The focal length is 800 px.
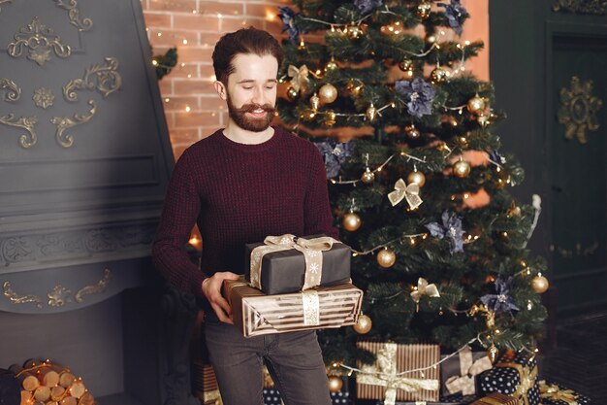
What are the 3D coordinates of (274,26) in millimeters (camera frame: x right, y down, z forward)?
(-146, -894, 4082)

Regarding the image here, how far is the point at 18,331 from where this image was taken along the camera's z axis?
3518 millimetres

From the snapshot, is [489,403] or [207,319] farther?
[489,403]

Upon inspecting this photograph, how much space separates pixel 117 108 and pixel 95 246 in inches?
21.5

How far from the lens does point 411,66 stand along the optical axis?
3.44m

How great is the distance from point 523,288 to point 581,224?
2.66 m

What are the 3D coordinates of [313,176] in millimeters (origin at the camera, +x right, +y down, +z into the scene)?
(31, -80, 2457)

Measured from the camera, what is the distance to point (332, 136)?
12.1ft

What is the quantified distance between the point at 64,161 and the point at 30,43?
0.45 meters

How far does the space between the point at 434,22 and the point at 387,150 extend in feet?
2.12

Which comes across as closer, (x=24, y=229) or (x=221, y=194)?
(x=221, y=194)

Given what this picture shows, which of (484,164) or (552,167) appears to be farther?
(552,167)

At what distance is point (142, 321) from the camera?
357 cm

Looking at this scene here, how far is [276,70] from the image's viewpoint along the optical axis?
91.2 inches

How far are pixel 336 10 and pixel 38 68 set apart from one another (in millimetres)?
1288

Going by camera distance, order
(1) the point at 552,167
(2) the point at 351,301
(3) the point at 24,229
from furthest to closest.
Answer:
(1) the point at 552,167 → (3) the point at 24,229 → (2) the point at 351,301

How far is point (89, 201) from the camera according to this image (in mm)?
3045

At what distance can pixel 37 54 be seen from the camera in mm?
2973

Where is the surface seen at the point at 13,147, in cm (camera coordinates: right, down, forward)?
(-105, -20, 291)

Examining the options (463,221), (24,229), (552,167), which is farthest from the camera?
(552,167)

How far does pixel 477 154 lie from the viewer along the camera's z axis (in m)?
4.72

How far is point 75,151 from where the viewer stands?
304 centimetres

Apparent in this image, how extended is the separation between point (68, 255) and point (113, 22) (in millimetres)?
927
